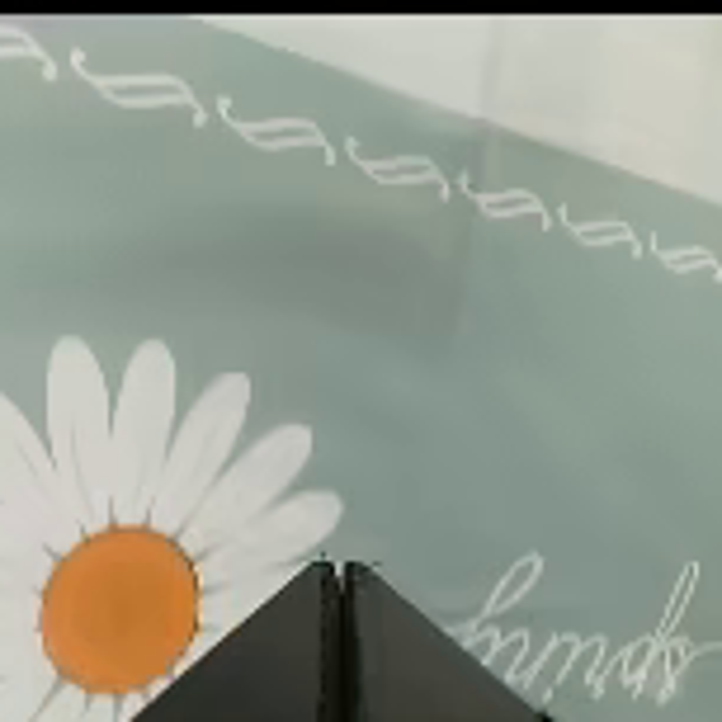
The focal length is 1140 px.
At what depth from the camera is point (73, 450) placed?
0.813 ft

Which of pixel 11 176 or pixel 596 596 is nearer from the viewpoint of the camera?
pixel 11 176

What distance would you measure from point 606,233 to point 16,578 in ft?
0.61

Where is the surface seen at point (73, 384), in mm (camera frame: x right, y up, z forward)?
(-63, -5, 248)

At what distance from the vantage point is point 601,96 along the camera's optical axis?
0.32 meters

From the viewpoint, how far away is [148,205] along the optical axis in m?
0.26

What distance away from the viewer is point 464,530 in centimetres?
30.3

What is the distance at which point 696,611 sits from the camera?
1.147 feet

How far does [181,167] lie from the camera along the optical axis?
0.26 metres

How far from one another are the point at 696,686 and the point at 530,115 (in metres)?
0.18

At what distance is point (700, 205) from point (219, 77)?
158mm

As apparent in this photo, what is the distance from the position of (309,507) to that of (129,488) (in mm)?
47

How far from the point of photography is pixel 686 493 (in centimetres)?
34.6

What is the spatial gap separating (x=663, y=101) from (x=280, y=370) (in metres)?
0.14

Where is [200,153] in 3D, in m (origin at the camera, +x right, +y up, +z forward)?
(-0.036, 0.047, 0.261)

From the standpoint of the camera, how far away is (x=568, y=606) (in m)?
0.32

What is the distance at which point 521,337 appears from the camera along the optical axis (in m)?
0.31

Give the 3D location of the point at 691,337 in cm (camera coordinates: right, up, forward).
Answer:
(10.0, 0.7, 34.5)

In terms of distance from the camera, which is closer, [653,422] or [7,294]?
[7,294]

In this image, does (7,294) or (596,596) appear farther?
(596,596)

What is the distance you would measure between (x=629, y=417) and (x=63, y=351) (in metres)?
0.17
